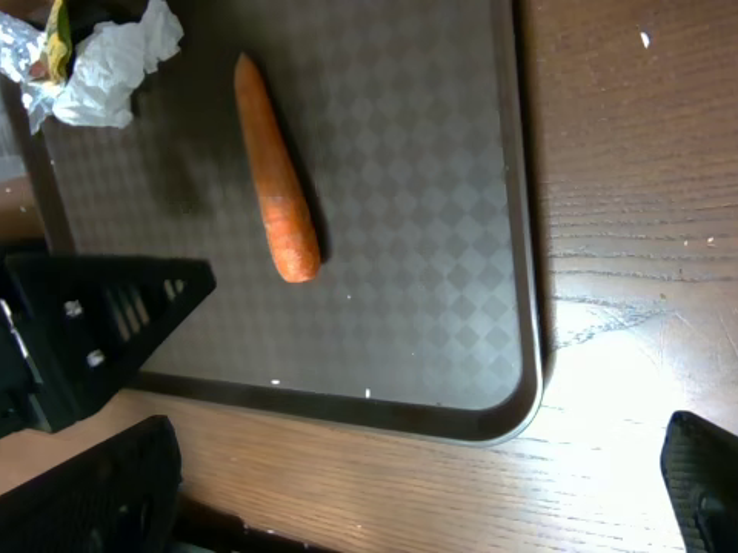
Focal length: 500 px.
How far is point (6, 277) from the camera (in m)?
0.181
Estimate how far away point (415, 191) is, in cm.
27.5
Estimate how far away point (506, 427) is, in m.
0.278
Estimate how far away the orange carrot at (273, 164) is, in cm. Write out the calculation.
Physical span ≈ 13.7 cm
Endpoints: (246, 55), (302, 281)
Span in the image = √((302 - 246)² + (281 - 55)²) = 233 px
Distance from the camera = focal length × physical span / span in the image = 500 × 13.7 / 233 = 29.4 cm
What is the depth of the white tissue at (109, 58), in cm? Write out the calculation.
Physical span ≈ 4.5 cm
Endpoints: (83, 41), (141, 80)
Span in the image = √((141 - 83)² + (80 - 41)²) = 70 px
Distance from the camera = focal length × physical span / span in the image = 500 × 4.5 / 70 = 32.1 cm
